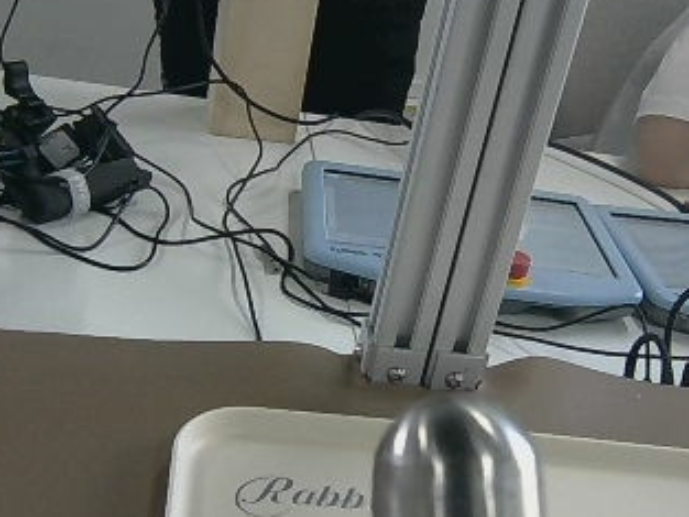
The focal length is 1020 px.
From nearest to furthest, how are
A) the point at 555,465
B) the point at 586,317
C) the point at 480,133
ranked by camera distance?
the point at 480,133 → the point at 555,465 → the point at 586,317

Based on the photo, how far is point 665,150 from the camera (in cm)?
122.8

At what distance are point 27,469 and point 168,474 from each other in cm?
6.0

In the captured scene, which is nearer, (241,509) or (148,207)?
(241,509)

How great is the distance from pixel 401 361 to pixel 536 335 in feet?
1.01

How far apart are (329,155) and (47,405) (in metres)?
0.68

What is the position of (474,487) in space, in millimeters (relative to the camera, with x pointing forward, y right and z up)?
(110, 14, -25)

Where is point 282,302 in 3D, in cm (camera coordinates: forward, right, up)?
(83.0, -4.9, -3.6)

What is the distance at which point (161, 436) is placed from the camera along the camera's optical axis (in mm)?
483

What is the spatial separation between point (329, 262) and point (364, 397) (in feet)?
1.05

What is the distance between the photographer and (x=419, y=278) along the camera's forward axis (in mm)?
525

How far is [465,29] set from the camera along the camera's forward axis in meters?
0.46

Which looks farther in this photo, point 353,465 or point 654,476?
point 654,476

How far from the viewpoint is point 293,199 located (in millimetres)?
1009

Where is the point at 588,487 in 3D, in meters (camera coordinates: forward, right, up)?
(0.504, 0.122, -0.114)

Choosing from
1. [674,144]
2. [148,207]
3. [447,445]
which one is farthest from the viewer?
[674,144]

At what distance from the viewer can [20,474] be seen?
0.44m

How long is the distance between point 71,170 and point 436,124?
0.49m

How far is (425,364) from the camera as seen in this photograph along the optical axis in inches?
21.55

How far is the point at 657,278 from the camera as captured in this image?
915 millimetres

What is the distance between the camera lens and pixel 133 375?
522mm

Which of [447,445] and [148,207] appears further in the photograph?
[148,207]

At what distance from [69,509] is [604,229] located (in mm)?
677
